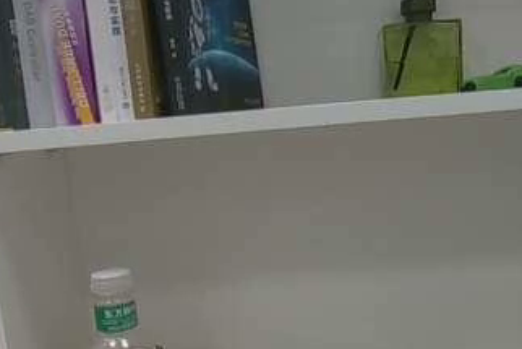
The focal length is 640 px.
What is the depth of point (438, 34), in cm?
72.8
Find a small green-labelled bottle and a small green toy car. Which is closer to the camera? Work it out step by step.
Small green-labelled bottle: at (420, 44), depth ≈ 73.3 cm
Small green toy car: at (514, 77), depth ≈ 59.6 cm
Depths: 59.6 < 73.3
Answer: small green toy car
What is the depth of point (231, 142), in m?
0.670
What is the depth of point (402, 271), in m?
0.828
